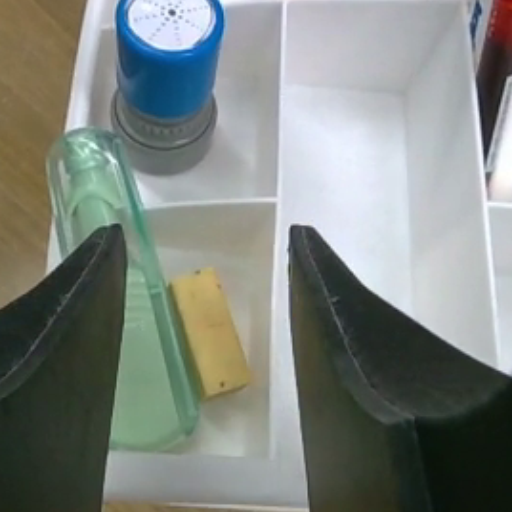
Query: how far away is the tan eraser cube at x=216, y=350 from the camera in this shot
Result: about 7.7 inches
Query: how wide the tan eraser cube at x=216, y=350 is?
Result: about 0.5 inches
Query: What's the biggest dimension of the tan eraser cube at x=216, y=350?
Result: about 1.3 inches
